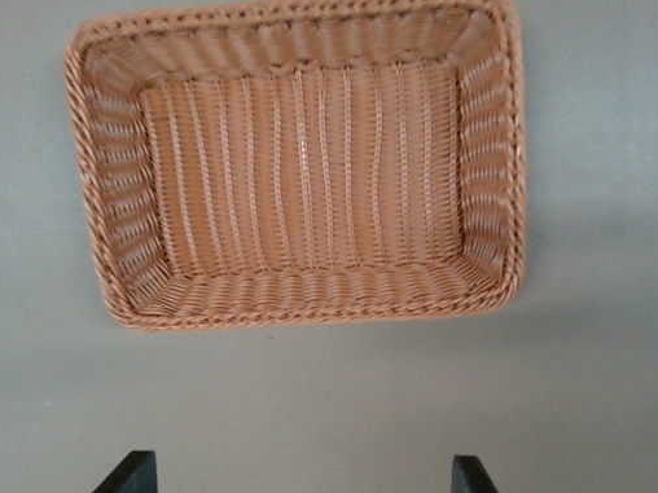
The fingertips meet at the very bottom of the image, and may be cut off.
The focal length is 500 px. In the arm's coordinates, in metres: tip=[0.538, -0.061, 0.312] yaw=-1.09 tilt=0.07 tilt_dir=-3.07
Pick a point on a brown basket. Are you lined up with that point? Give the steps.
Brown basket: pixel (307, 317)
Going straight down, the gripper lands at: (333, 320)
Gap right in the image: about -0.021 m
Gap up in the image: about 0.003 m
Image right, in the arm's axes = (cos(yaw), sin(yaw)) = (cos(-1.09), sin(-1.09)) = (0.462, -0.887)
Image up, in the arm's axes = (-sin(yaw), cos(yaw)) = (0.887, 0.462)
Move = gap right * image right + gap up * image up = -0.021 * (0.462, -0.887) + 0.003 * (0.887, 0.462) = (-0.007, 0.020) m
New position = tip + move = (0.538, -0.061) + (-0.007, 0.020) = (0.531, -0.041) m
Length of the move = sqrt((-0.007)^2 + 0.020^2) = 0.021 m
Lined up (within 0.02 m)? 0.021 >= 0.02, so no
